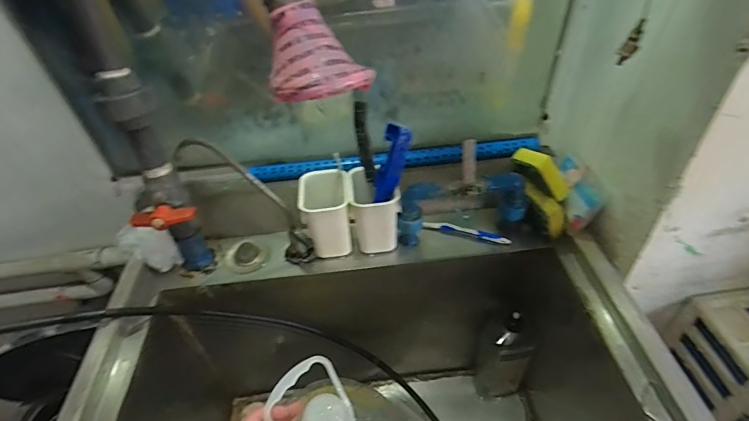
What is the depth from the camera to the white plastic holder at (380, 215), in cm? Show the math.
Edges: (362, 167), (366, 254)
Physical span across the line of sight ≈ 13.4 cm
Span in the image = √((366 - 362)² + (254 - 167)²) = 87 px
Focal length ≈ 420 px
Depth = focal length × physical span / span in the image = 420 × 13.4 / 87 = 64.7 cm
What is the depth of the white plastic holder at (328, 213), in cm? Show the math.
Edges: (319, 170), (328, 258)
Physical span across the line of sight ≈ 13.7 cm
Span in the image = √((328 - 319)² + (258 - 170)²) = 88 px
Depth = focal length × physical span / span in the image = 420 × 13.7 / 88 = 65.4 cm
